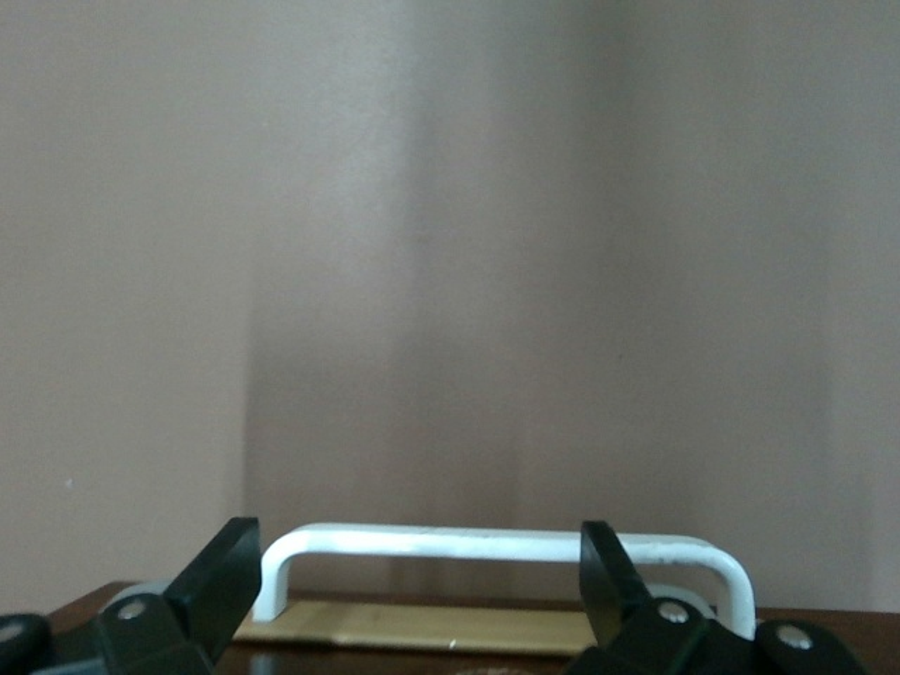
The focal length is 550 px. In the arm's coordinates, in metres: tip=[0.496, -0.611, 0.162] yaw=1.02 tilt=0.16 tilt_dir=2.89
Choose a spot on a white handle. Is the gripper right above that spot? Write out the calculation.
White handle: pixel (499, 553)
Going straight down, the gripper lands at: (452, 463)
Error right in the image ≈ 0.025 m
Error up in the image ≈ -0.016 m
Image right, in the arm's axes = (cos(yaw), sin(yaw)) = (cos(1.02), sin(1.02)) = (0.523, 0.852)
Image up, in the arm's axes = (-sin(yaw), cos(yaw)) = (-0.852, 0.523)
Move = error right × image right + error up × image up = 0.025 × (0.523, 0.852) + (-0.016) × (-0.852, 0.523) = (0.027, 0.013) m
Goal = tip + move = (0.496, -0.611) + (0.027, 0.013) = (0.523, -0.598) m
Length of the move = √(0.027² + 0.013²) = 0.030 m
Lined up (within 0.02 m)? 0.030 ≥ 0.02, so no
